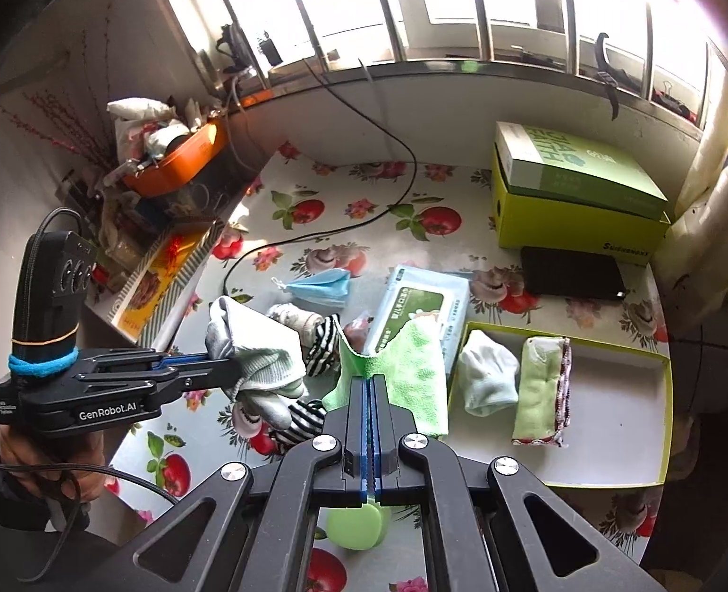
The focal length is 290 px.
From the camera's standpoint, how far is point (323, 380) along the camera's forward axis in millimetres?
335

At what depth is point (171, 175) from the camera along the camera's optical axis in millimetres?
472

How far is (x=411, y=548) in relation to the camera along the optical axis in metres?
0.206

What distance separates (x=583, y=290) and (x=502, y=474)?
13.97 inches

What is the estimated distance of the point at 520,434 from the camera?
8.69 inches

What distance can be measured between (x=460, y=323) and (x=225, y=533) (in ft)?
0.875

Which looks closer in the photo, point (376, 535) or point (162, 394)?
point (162, 394)

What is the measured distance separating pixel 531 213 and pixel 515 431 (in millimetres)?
260

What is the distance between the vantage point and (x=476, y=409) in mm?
256

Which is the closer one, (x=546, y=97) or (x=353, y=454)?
(x=353, y=454)

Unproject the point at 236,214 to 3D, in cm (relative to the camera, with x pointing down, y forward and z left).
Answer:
(-15.8, 50.3, 24.3)

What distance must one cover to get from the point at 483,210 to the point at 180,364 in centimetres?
45.7

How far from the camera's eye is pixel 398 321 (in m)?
0.281

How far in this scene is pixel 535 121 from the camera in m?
0.348

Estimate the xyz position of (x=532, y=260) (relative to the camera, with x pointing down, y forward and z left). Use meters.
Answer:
(-0.051, 0.348, -0.231)

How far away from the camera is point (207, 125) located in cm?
48.9

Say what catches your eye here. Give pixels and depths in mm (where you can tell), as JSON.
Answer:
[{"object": "folded green towel", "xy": [541, 389], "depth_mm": 233}, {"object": "green cloth", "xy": [402, 365]}, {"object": "shallow tray", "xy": [614, 465]}, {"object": "pale sock", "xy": [486, 373], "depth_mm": 252}]
